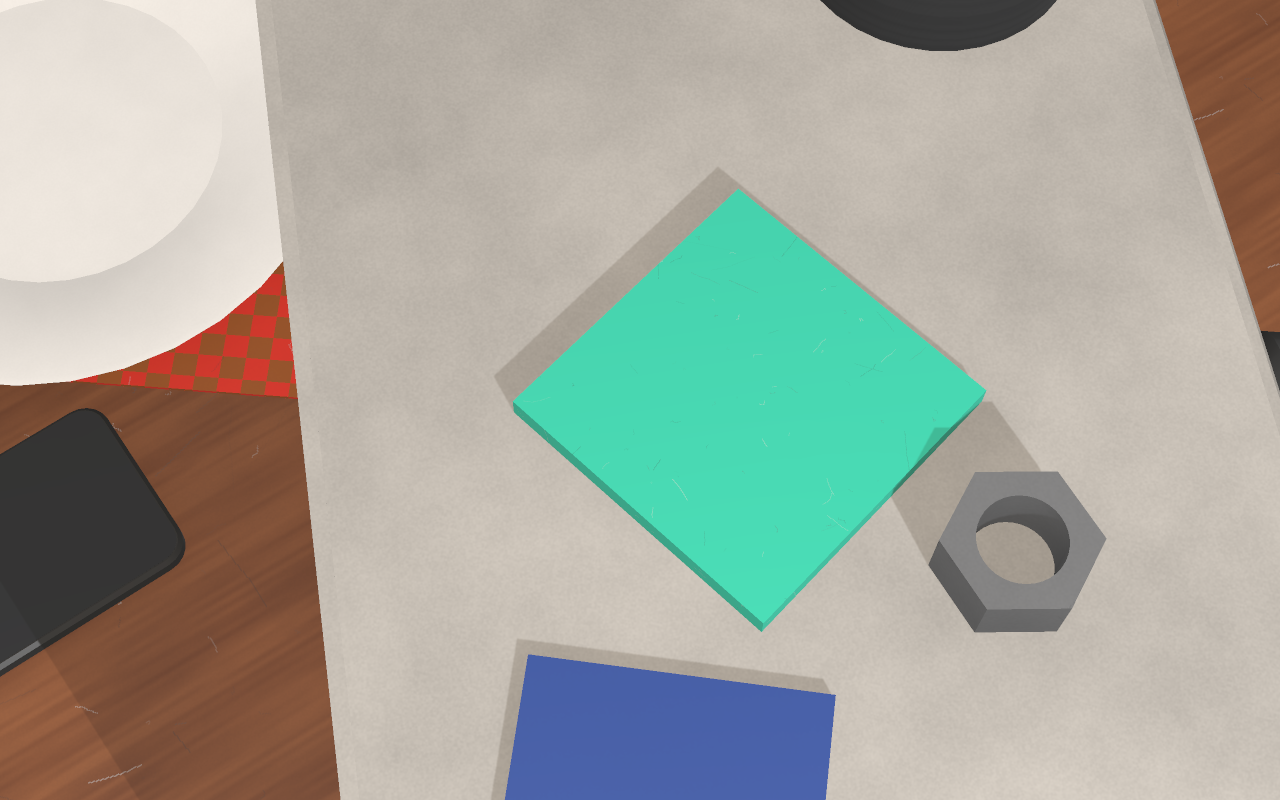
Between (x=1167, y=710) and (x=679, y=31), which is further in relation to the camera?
(x=679, y=31)

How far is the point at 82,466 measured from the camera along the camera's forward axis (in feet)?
2.443

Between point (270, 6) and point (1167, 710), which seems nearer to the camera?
point (1167, 710)

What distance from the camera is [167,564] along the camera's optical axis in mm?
731

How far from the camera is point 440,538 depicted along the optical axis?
1.523ft

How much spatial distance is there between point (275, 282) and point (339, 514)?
0.333 meters

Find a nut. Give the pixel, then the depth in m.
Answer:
[1034, 511], 0.458 m

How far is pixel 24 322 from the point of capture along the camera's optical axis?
763 millimetres

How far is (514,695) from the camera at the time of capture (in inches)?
17.70

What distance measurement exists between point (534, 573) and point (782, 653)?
2.31 inches

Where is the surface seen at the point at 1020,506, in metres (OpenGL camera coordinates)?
(0.086, -0.024, -0.458)

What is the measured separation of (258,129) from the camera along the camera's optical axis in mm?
800

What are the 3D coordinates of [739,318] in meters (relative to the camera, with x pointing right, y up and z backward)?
(0.023, 0.019, -0.480)

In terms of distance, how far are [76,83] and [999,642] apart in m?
0.504

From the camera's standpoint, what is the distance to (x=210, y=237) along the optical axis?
780 millimetres

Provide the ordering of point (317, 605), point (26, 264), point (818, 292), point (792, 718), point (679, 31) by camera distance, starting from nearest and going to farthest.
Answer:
1. point (792, 718)
2. point (818, 292)
3. point (679, 31)
4. point (317, 605)
5. point (26, 264)

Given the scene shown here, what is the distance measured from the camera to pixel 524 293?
1.606 feet

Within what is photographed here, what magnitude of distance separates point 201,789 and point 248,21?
0.308 metres
